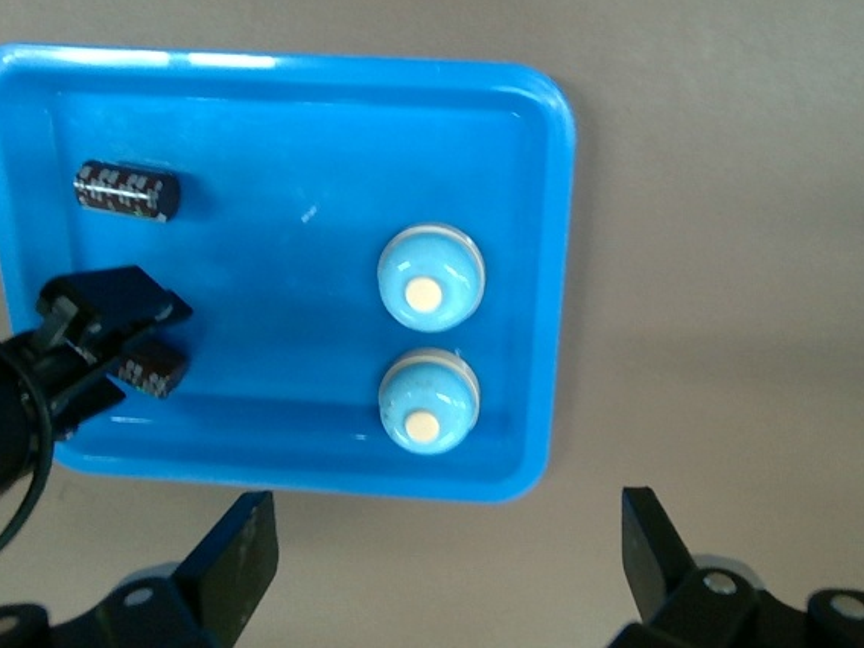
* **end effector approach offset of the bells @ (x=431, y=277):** 16.4 centimeters.
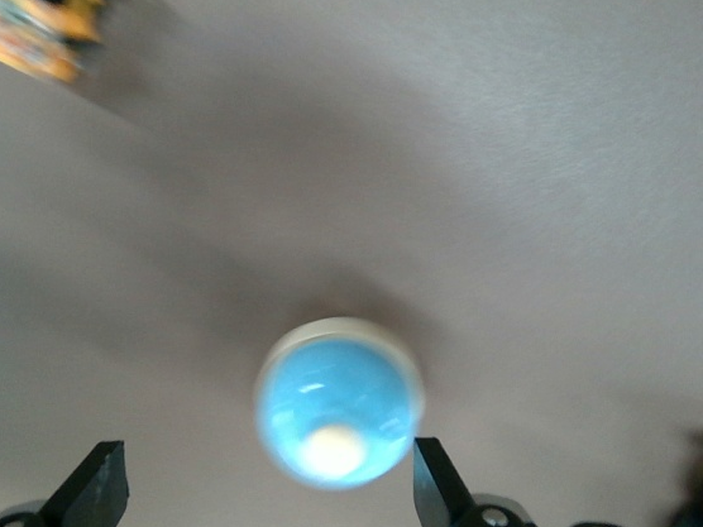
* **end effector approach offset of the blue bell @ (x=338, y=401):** 0.9 centimeters.
